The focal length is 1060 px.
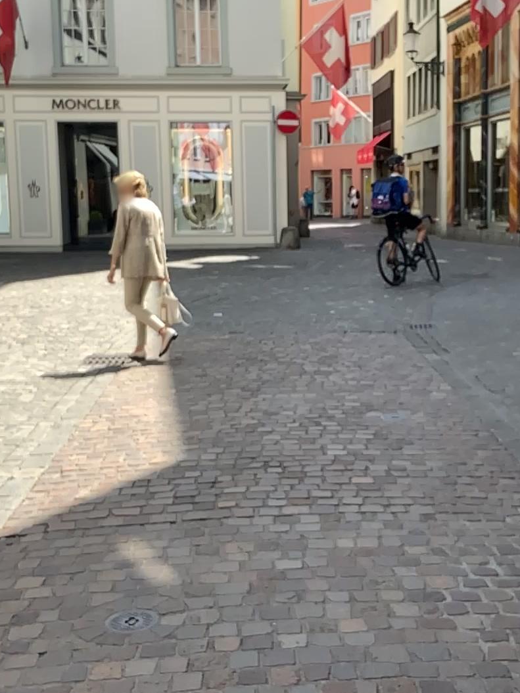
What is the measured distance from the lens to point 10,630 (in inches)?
144

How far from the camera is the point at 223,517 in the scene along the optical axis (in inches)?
186

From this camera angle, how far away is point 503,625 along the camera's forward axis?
3.53 m

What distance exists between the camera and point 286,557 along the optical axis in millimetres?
4203

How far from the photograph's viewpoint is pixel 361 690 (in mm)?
3108

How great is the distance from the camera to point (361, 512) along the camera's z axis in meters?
4.72

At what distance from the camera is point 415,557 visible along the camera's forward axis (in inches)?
164

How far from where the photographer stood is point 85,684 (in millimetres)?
3232

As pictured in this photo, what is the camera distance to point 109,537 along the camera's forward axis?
451 centimetres
